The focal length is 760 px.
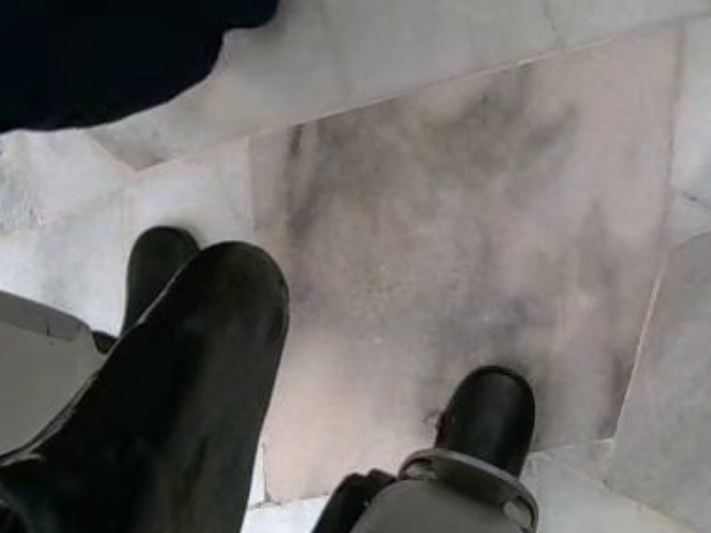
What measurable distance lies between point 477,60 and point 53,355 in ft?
1.257

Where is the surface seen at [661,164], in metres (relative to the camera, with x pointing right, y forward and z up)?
(0.239, 0.566, 0.079)

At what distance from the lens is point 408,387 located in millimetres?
609

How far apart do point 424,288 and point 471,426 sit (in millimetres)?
120

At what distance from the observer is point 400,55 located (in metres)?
0.603

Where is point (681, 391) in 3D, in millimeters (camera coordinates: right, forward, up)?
(250, 564, -96)

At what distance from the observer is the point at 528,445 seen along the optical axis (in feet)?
1.856

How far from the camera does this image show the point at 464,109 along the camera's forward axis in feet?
1.952

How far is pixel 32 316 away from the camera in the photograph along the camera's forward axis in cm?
38.7

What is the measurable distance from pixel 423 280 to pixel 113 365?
0.537 m

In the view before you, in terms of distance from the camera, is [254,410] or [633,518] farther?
[633,518]

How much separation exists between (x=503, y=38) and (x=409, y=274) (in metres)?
0.205

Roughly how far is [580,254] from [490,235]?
0.236 feet

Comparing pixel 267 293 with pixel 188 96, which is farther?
pixel 188 96

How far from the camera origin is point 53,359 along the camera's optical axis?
39.3 cm

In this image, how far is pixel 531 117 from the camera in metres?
0.585

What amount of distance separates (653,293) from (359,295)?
0.232m

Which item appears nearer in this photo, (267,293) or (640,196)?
(267,293)

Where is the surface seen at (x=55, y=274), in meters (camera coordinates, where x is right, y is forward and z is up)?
(-0.259, 0.668, -0.006)

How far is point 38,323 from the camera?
1.271 ft

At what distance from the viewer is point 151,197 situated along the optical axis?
64.8 centimetres
